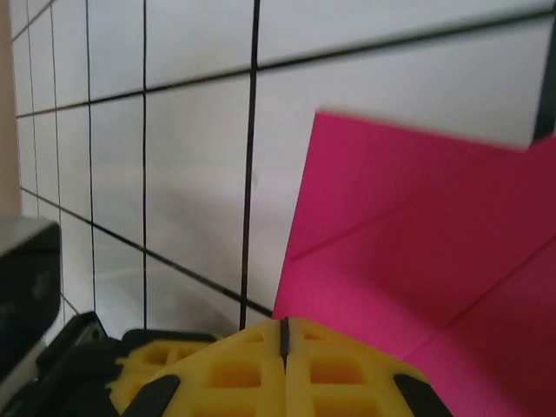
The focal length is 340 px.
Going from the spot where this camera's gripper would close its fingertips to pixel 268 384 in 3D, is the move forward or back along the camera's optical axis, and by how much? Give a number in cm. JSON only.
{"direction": "back", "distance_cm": 3.2}

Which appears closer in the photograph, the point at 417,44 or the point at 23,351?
the point at 417,44

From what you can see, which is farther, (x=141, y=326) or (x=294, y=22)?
(x=141, y=326)

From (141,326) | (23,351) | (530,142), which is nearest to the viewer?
(530,142)

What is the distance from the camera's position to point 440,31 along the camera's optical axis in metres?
0.090

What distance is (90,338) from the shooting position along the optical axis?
0.543 feet

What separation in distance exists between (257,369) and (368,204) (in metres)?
0.062

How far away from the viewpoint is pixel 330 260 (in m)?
0.121

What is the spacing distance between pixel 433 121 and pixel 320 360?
2.70 inches

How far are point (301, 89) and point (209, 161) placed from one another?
0.204ft

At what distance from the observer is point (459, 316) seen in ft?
0.302

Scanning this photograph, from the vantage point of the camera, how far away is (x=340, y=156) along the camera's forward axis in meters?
0.114

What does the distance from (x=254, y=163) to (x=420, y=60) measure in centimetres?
7.3

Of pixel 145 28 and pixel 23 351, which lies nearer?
pixel 23 351

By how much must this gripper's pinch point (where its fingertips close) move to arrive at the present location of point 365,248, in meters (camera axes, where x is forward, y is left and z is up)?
(0.018, -0.026, 0.023)

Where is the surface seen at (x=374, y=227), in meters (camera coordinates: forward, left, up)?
(0.108, -0.031, -0.005)

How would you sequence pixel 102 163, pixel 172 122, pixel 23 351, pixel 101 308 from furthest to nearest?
pixel 101 308 > pixel 102 163 > pixel 172 122 > pixel 23 351

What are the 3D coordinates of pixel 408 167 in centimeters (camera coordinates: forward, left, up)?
(9.9, -3.8, 1.3)

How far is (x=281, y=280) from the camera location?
138 millimetres

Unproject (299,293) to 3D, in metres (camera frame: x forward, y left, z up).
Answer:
(0.132, -0.008, -0.031)

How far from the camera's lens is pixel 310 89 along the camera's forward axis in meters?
0.121

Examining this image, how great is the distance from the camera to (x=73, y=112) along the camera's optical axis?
306 mm

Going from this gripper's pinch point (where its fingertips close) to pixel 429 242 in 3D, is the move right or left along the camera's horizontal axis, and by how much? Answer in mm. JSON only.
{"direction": "right", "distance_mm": 41}

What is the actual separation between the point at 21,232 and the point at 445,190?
13.0cm

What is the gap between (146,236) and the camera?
221 millimetres

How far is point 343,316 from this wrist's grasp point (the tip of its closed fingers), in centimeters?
3.3

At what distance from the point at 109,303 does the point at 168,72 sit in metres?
0.192
